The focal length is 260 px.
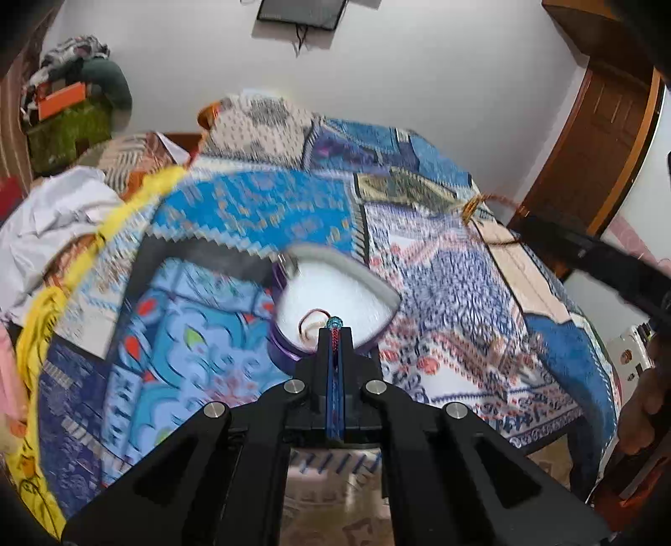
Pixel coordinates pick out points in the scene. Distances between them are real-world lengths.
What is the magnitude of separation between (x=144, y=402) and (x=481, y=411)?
8.22 inches

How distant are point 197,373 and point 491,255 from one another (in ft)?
1.069

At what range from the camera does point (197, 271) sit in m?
0.185

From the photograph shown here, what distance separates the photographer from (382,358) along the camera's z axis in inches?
7.27

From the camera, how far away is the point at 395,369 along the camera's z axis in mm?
172

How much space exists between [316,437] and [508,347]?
18.5 centimetres

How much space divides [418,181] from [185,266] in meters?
0.473

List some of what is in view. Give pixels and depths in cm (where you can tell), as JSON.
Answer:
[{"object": "yellow cloth", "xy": [45, 310]}, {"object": "purple heart-shaped jewelry box", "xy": [331, 295], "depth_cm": 18.9}, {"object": "wooden door", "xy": [595, 139]}, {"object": "teal bead", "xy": [335, 323]}]

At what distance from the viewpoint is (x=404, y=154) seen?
0.700m

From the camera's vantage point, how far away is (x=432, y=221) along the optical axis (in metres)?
0.341

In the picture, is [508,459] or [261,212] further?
[261,212]

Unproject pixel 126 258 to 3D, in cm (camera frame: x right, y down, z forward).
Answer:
(-19.3, -1.1, 17.9)

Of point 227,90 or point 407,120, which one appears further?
point 407,120

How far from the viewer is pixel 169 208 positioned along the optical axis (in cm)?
21.3

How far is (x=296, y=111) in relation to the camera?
0.541 metres

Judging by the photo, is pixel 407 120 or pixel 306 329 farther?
pixel 407 120

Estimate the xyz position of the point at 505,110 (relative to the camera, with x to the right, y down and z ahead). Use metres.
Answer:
(1.177, -1.116, 1.243)

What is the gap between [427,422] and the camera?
0.211 ft
